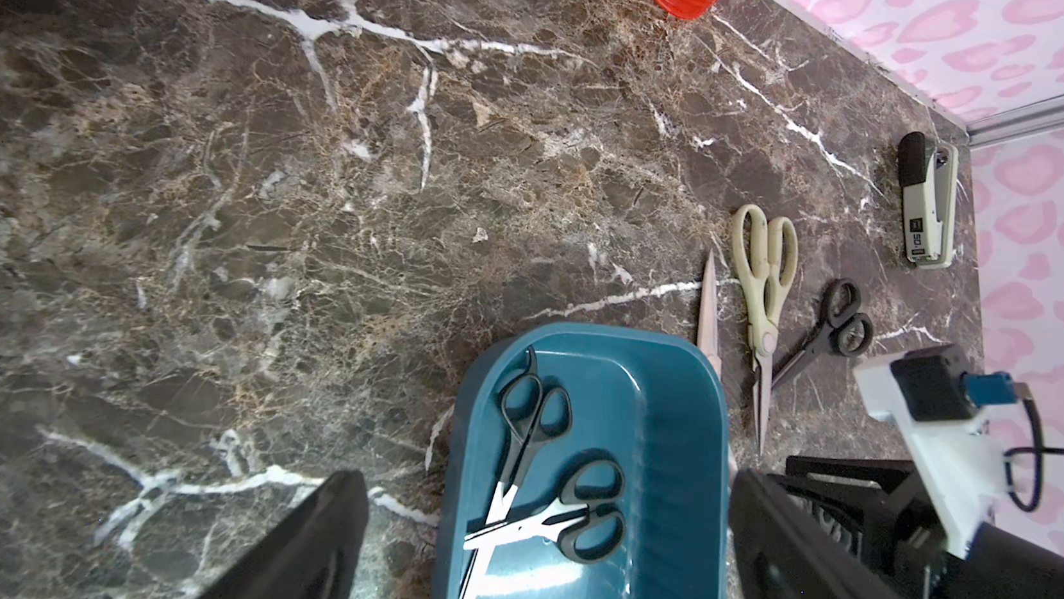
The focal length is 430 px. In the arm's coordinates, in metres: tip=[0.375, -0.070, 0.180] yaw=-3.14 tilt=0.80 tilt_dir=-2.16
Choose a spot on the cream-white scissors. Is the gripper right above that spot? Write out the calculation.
Cream-white scissors: at (767, 260)
Where the gripper would land: (396, 394)
Gap right in the picture ≈ 0.308 m
Gap up in the picture ≈ 0.088 m
Picture right, in the arm's axes = (cos(yaw), sin(yaw)) = (cos(-3.14), sin(-3.14)) = (-1.000, -0.002)
Picture up, in the arm's axes = (-sin(yaw), cos(yaw)) = (0.002, -1.000)
Move = gap right · picture right + gap up · picture up = 0.308 · (-1.000, -0.002) + 0.088 · (0.002, -1.000) = (-0.308, -0.089) m
Goal = tip + move = (0.375, -0.070) + (-0.308, -0.089) = (0.067, -0.159) m
Length of the move = √((-0.308)² + (-0.089)²) = 0.321 m
Lined up (within 0.02 m)? 0.321 ≥ 0.02, so no
